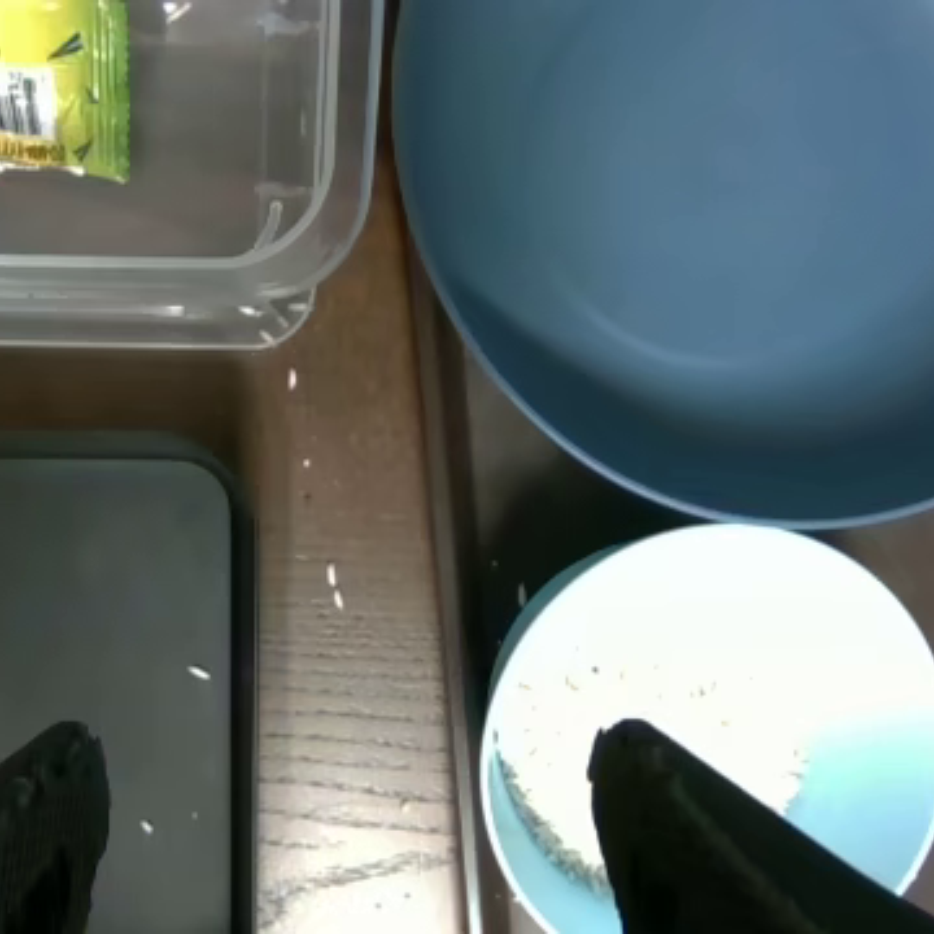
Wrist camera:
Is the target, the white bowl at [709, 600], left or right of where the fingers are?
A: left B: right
B
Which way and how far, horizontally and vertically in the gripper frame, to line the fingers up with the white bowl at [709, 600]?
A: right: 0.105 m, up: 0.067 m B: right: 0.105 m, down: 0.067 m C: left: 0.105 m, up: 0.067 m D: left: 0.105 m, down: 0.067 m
B
